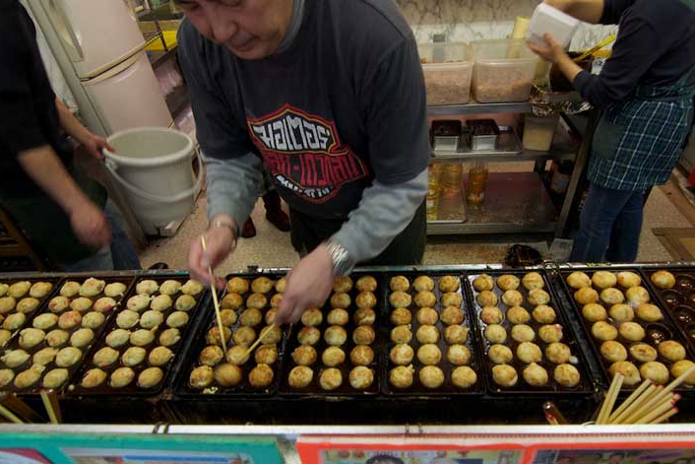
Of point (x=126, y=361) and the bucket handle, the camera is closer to point (x=126, y=361).
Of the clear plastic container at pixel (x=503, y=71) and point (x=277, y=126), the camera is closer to point (x=277, y=126).
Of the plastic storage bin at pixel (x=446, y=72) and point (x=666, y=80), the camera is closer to point (x=666, y=80).
